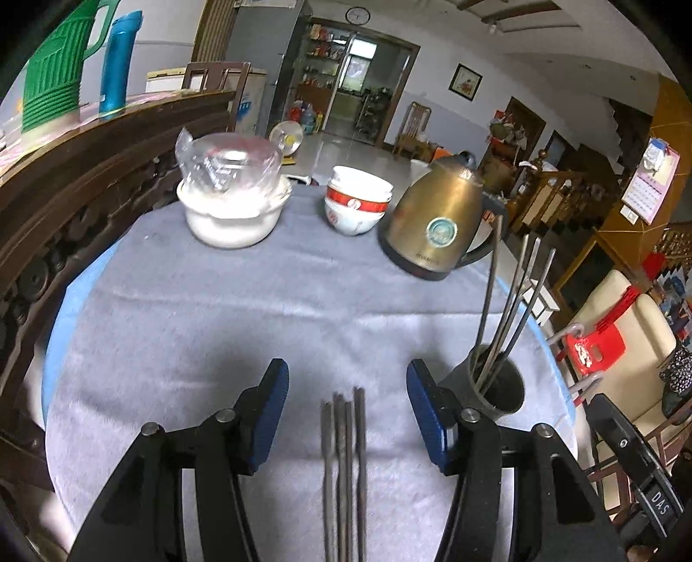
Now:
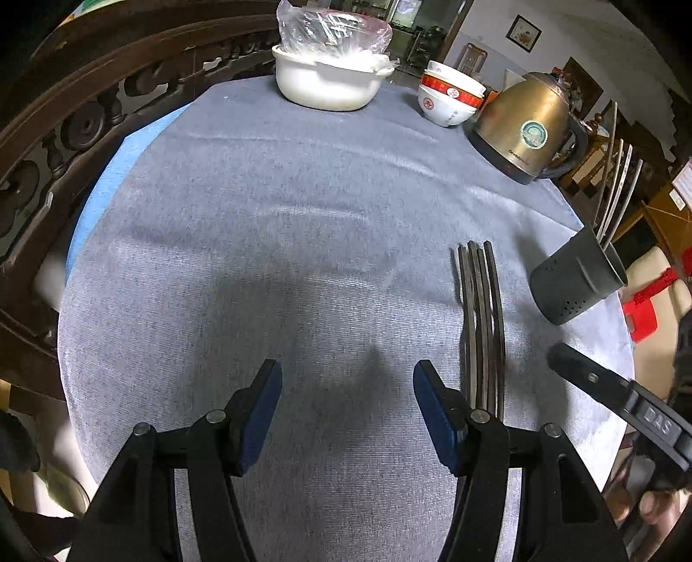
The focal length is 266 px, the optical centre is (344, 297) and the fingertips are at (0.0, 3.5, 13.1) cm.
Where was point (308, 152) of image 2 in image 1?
[203, 315]
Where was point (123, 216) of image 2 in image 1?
[74, 378]
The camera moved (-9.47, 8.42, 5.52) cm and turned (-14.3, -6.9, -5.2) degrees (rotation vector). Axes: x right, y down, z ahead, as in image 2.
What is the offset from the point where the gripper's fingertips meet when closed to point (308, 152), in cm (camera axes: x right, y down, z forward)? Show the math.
In image 1: (203, 315)
Lens distortion: too large to triangulate
Depth ≈ 24.5 cm
Right of the camera ≈ -3.7 cm
Down from the camera ≈ -15.0 cm
Offset = (right, down, depth) − fingertips = (-3.7, -15.0, 24.5) − (0.0, 3.5, 13.1) = (-3.7, -18.5, 11.4) cm
Between the fingers? no
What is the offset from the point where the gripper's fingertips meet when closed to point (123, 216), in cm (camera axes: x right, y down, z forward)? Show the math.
In image 1: (74, 378)
Lens distortion: too large to triangulate
Depth ≈ 15.7 cm
Right of the camera ≈ -18.6 cm
Down from the camera ≈ -6.8 cm
Offset = (right, down, depth) − fingertips = (-18.6, -6.8, 15.7) − (0.0, 3.5, 13.1) = (-18.6, -10.3, 2.6) cm
Between the fingers? no
